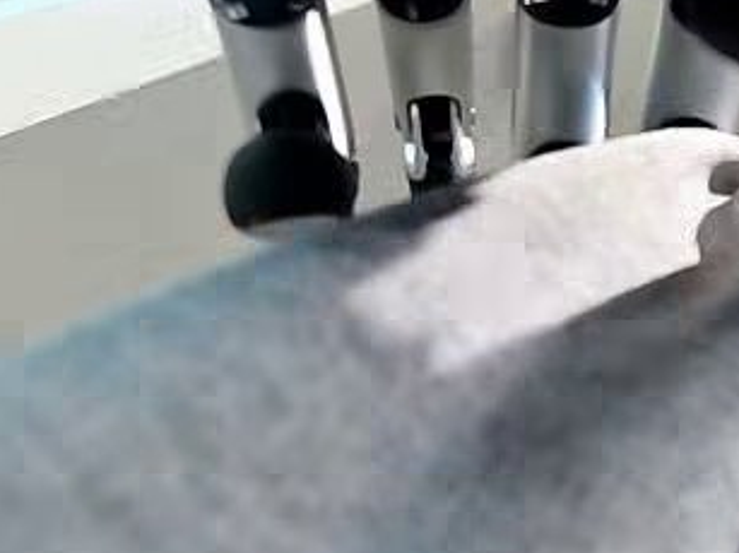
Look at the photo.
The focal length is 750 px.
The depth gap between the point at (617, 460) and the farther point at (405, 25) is 0.058 m.
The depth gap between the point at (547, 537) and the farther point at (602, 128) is 0.064 m.
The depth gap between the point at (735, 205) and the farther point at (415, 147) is 0.072 m.
